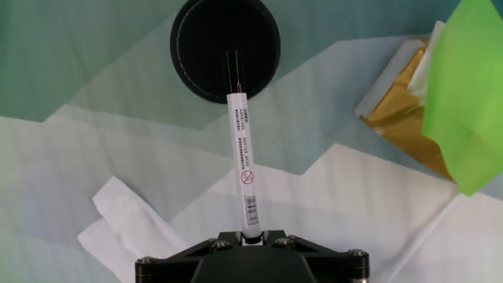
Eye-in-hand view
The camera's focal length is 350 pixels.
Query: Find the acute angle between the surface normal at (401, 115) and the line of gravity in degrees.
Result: 17
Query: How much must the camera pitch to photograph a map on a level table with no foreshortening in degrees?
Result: 14
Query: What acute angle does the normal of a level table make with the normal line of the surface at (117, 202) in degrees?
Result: 12
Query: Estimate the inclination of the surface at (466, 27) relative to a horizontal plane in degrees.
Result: 20
